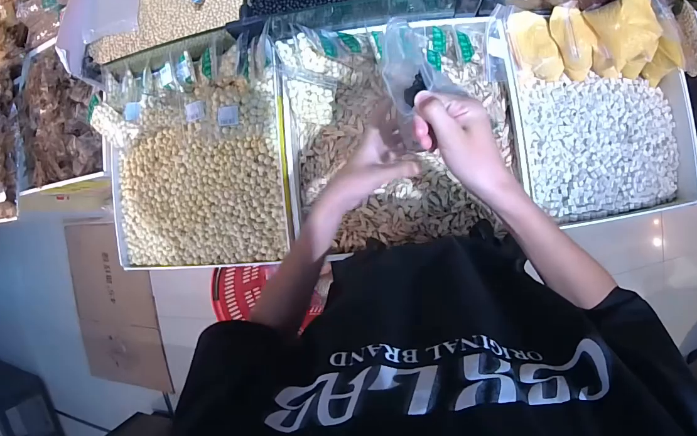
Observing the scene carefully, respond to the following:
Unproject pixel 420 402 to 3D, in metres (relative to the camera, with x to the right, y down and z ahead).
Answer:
(0.046, 0.128, 0.241)

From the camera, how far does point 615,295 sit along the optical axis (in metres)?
0.332

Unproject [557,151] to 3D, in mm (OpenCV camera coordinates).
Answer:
(396, -121, 650)

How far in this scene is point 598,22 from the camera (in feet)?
1.743

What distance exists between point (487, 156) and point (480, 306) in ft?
0.459

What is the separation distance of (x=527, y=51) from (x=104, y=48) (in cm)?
84.8

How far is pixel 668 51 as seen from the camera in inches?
19.75

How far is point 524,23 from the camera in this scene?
0.590 m

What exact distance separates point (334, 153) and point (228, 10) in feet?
1.107

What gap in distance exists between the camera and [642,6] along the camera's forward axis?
475 mm

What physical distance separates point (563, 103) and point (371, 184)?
0.457 meters

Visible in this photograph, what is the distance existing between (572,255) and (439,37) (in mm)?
463

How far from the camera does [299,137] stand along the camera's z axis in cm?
72.7

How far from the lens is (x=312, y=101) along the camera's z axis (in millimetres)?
623

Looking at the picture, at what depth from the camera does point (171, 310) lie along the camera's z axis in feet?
5.782

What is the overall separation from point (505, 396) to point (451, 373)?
1.81 inches

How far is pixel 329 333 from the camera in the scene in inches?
14.19

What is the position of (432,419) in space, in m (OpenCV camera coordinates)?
(0.052, 0.134, 0.227)
